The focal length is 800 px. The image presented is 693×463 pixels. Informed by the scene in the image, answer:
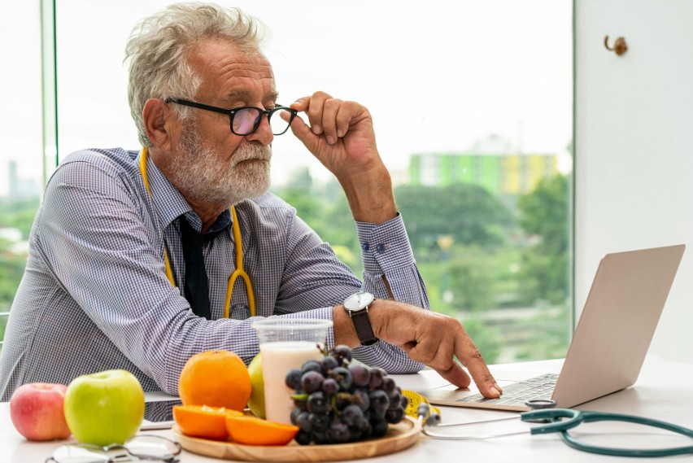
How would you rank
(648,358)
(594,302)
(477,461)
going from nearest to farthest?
(477,461)
(594,302)
(648,358)

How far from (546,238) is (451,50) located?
97 cm

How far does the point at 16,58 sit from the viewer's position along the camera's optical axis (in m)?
2.83

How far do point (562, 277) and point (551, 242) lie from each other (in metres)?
0.17

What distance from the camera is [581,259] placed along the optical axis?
3.63 meters

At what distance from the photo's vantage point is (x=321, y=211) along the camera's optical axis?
132 inches

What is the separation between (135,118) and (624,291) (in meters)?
1.31

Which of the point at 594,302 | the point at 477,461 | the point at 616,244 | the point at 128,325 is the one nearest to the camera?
the point at 477,461

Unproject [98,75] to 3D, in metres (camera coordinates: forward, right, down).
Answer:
(2.94, -0.91, -0.57)

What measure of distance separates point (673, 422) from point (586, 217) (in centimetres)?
248

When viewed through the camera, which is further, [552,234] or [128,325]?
[552,234]

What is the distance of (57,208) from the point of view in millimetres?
1735

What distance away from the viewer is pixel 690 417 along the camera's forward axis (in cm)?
126

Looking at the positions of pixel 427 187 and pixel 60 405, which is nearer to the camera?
pixel 60 405

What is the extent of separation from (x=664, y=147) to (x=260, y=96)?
77.3 inches

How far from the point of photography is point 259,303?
205cm

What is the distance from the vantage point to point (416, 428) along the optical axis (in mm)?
1041

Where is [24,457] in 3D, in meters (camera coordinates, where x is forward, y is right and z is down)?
(1.00, -0.40, 0.28)

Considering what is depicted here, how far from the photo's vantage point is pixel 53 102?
2900 mm

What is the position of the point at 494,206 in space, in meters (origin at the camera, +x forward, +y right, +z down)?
(3.65, 0.67, -0.11)

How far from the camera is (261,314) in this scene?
204 cm

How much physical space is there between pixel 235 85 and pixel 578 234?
2.22m

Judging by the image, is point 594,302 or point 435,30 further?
point 435,30
